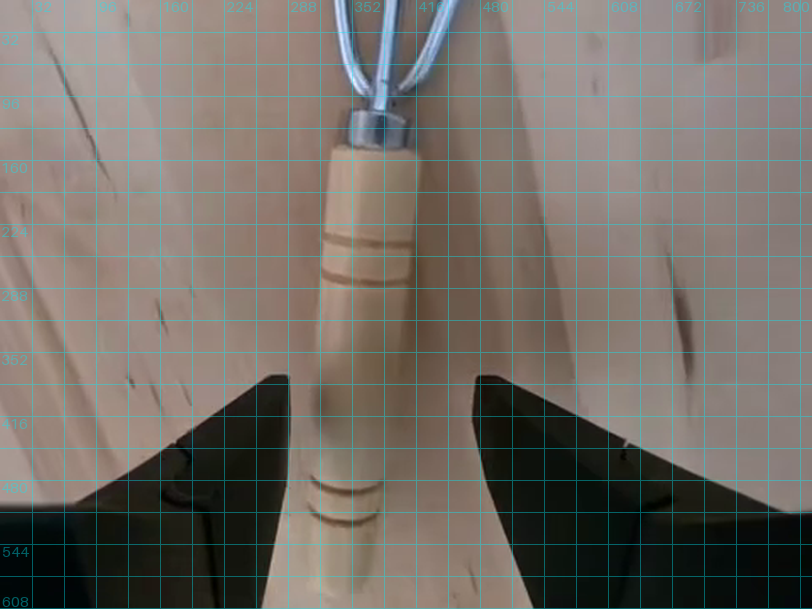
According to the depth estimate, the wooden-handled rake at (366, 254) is four inches from the camera.
